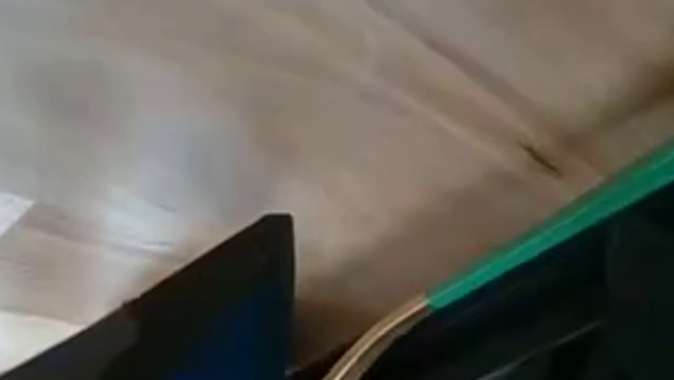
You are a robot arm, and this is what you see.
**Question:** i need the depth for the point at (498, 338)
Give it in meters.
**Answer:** approximately 0.133 meters

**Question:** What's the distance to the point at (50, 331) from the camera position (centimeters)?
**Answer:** approximately 14.0 centimeters

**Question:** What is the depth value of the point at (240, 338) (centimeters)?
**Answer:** approximately 7.6 centimeters

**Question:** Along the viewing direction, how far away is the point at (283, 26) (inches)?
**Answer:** approximately 3.4 inches

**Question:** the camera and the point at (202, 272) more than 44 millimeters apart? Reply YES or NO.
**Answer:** YES

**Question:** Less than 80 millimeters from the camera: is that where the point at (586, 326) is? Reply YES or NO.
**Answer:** NO

